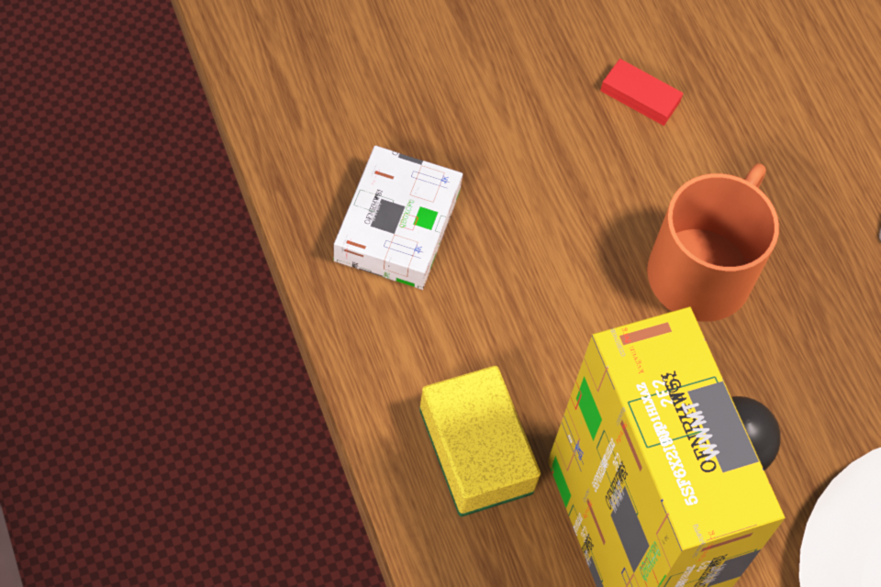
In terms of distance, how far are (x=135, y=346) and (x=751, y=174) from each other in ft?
3.748

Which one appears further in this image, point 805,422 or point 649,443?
point 805,422

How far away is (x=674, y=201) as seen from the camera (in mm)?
1157

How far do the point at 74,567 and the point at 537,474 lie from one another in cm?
104.8

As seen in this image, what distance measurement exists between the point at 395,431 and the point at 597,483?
6.79 inches

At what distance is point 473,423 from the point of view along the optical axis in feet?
3.648

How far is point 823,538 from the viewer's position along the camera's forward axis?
3.659ft

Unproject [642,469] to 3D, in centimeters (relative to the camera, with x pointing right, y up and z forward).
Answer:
(11.5, -10.0, 93.8)

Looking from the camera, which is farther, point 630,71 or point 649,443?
point 630,71

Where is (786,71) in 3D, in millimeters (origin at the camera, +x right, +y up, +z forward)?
(275, 177, 1313)

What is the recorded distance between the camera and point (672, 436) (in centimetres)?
93.7

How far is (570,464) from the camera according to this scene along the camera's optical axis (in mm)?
1088

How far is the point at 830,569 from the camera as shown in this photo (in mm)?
1110

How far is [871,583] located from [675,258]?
258 mm

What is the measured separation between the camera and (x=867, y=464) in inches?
44.86

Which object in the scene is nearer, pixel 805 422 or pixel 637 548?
pixel 637 548

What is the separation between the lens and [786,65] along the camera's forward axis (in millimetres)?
1315
